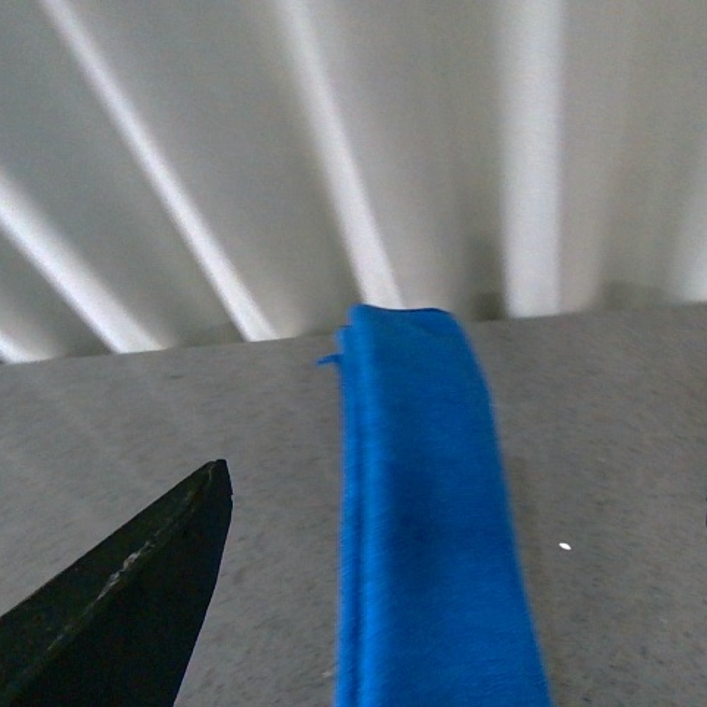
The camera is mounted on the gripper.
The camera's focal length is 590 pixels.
If the gripper moves 20 centimeters in the direction it points, is it still short of the blue towel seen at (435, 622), or not? Yes or no?
=> No
Up or down in the image to point at the blue towel? Reply in plain English.
=> I'd say down.
